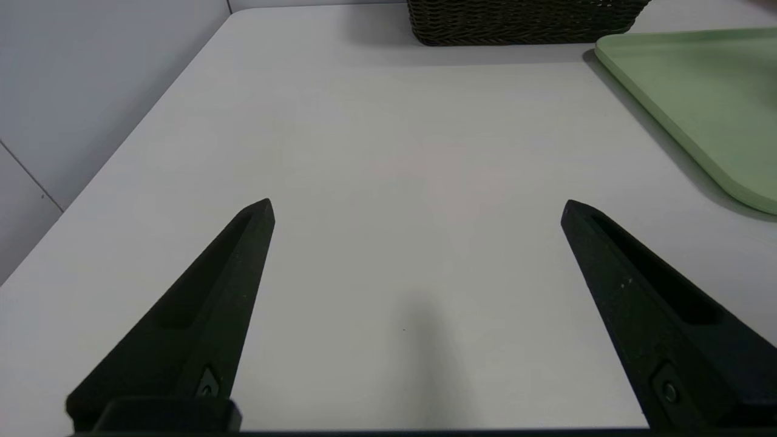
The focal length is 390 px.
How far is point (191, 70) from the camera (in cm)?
42.0
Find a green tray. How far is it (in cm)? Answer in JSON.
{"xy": [698, 91], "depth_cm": 34.2}
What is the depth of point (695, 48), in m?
0.40
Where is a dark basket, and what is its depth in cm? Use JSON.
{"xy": [522, 24], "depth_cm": 41.3}
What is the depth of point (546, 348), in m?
0.18
